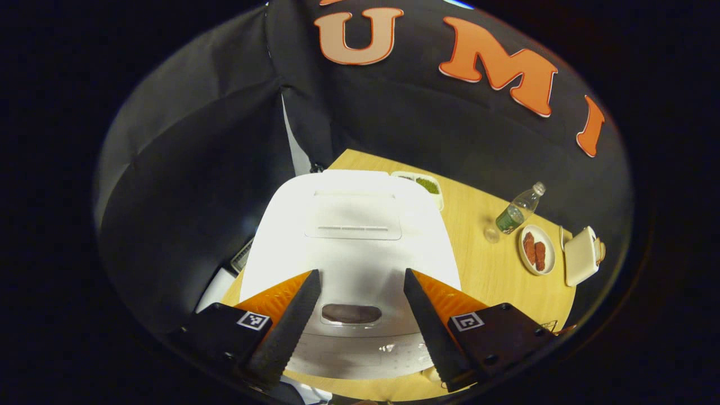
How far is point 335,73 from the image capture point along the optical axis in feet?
1.641

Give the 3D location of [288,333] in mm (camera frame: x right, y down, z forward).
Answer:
(-39, 80, 68)

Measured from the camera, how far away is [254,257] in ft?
0.577

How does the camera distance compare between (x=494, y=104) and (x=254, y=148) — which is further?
(x=254, y=148)

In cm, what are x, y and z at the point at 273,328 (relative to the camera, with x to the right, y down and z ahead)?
(-4.4, 7.2, 6.4)

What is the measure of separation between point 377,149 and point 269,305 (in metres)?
0.720

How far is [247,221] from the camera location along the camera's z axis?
2.600ft

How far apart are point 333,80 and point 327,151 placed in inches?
18.70

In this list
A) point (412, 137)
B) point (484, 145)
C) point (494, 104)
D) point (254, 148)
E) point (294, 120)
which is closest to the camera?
point (494, 104)

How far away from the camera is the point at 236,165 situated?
23.70 inches

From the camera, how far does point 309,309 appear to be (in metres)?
0.114

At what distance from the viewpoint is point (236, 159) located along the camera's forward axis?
589mm

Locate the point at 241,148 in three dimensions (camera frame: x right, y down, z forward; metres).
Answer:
(-0.486, -0.266, 0.589)

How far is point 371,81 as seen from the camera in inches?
18.57

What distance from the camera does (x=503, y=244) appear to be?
0.385 metres

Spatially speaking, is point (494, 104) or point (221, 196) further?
point (221, 196)

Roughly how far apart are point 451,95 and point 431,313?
573mm

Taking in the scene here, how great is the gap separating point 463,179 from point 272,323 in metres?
0.711

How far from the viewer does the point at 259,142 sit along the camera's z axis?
2.198ft

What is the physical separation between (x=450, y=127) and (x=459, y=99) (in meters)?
0.115

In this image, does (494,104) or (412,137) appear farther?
(412,137)

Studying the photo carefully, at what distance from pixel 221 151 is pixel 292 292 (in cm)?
67.5

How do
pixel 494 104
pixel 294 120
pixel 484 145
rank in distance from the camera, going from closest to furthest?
pixel 494 104
pixel 484 145
pixel 294 120
